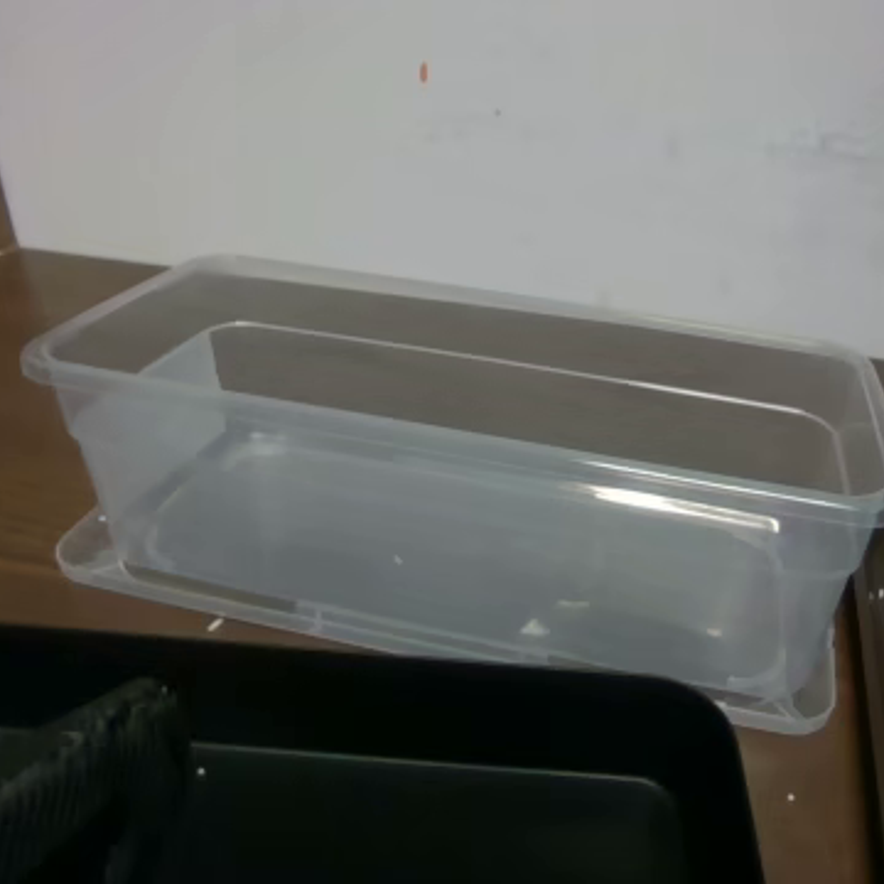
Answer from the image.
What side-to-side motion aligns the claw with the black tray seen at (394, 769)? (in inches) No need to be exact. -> 2in left.
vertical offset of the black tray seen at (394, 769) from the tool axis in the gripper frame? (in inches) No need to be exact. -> It's 6in down in the gripper's frame.
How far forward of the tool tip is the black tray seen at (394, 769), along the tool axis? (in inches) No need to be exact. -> About 5in, forward only.
